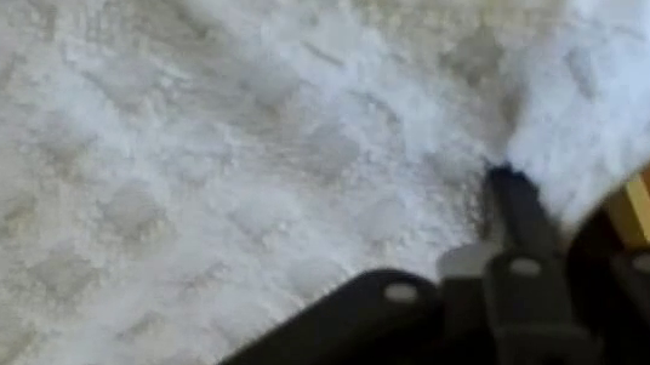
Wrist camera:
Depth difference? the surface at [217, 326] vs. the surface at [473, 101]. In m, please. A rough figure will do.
roughly 0.03 meters
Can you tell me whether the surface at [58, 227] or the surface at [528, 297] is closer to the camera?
the surface at [528, 297]
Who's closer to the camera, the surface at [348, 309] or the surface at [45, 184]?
the surface at [348, 309]
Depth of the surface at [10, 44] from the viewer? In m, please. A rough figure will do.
roughly 0.16 meters
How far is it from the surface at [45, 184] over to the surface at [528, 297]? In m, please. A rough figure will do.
roughly 0.10 meters
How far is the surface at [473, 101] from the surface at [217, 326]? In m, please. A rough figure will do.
roughly 0.07 meters
